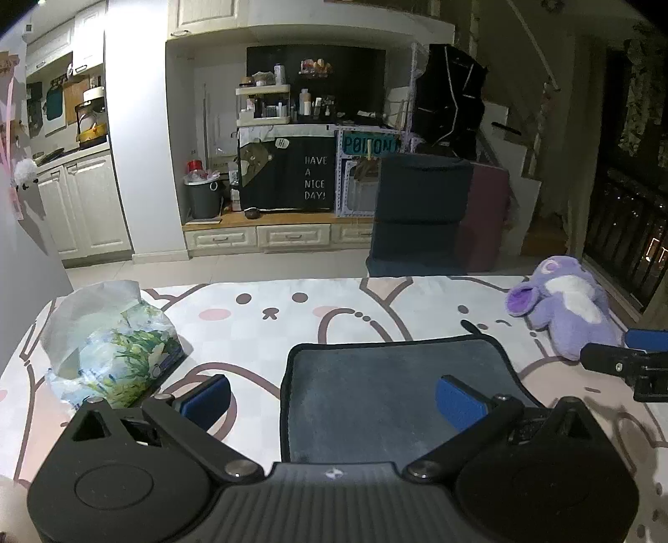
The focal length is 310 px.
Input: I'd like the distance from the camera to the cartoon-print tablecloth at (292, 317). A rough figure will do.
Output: Roughly 45 cm
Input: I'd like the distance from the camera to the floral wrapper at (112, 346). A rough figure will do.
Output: Roughly 27 cm
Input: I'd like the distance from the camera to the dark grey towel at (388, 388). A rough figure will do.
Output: Roughly 34 cm
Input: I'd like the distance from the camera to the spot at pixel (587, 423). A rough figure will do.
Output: Roughly 7 cm
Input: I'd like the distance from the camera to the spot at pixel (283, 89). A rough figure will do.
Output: Roughly 151 cm
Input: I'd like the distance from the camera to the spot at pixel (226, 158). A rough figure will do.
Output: Roughly 203 cm
